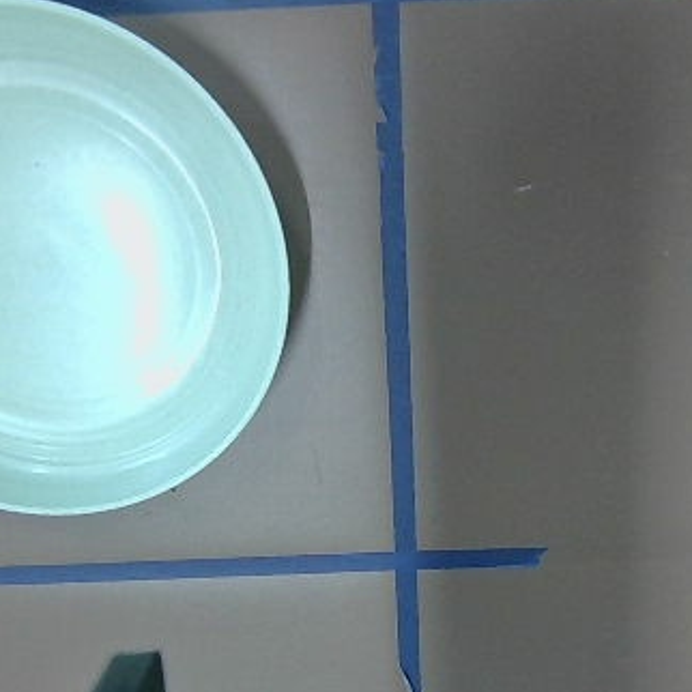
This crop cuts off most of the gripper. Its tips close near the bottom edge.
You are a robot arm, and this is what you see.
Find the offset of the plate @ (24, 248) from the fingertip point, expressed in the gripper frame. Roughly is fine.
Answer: Left 6 inches; up 2 inches; forward 10 inches
